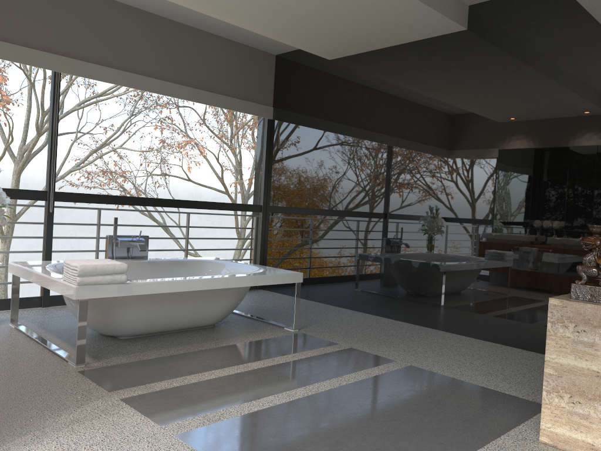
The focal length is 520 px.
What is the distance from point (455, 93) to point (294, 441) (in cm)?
361

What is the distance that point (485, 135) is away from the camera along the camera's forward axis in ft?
15.1

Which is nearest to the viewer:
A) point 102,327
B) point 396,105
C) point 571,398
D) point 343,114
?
point 571,398

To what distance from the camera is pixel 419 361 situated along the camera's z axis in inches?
149

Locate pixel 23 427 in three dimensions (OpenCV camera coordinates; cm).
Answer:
(-123, 93, 232)

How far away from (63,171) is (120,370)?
3900mm

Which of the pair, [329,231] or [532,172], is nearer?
[532,172]

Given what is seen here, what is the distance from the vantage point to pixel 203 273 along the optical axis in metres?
5.01

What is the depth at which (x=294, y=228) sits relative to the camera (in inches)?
248

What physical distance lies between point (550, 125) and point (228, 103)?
3.52 metres

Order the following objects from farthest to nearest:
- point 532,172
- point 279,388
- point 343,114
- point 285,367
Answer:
point 343,114
point 532,172
point 285,367
point 279,388

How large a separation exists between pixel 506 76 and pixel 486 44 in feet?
1.20

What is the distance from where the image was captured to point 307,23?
4.86 metres

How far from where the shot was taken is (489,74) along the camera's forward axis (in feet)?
15.1

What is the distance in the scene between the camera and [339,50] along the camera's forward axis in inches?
221

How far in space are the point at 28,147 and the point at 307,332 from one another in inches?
602

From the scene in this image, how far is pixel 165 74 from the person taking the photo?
5562 millimetres

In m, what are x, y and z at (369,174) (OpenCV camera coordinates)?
(0.73, -0.49, 5.50)

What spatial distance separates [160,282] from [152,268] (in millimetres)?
1265

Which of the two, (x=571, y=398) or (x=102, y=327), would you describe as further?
(x=102, y=327)

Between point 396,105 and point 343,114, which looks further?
point 343,114

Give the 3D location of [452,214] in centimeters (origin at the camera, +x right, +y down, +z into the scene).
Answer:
(140, -5, 481)

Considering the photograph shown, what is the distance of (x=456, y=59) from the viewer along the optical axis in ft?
15.8
